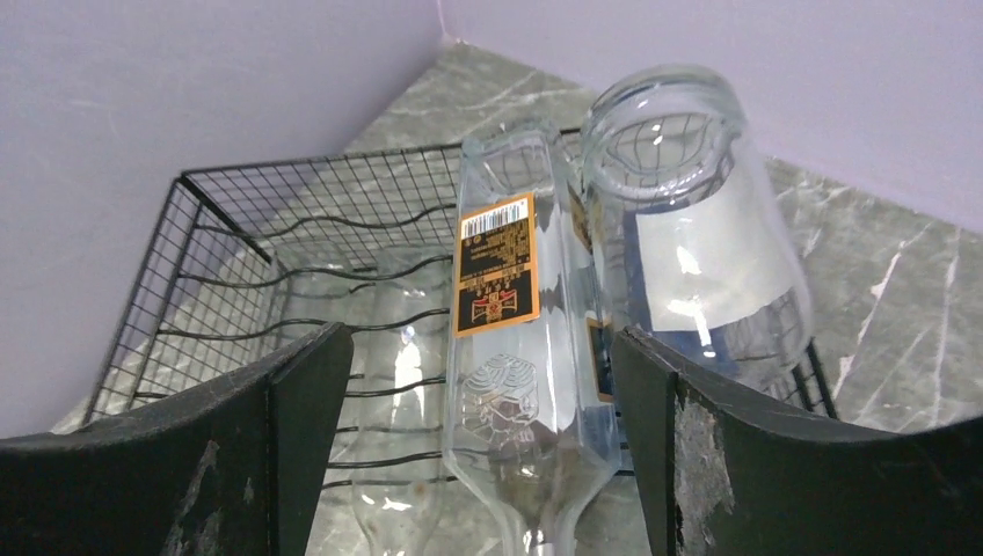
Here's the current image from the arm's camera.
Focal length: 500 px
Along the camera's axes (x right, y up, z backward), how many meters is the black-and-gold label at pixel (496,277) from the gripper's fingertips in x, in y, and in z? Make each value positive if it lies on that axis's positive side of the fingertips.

(0.004, 0.018, -0.091)

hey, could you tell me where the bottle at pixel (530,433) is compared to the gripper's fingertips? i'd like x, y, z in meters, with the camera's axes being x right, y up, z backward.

(0.018, -0.045, -0.052)

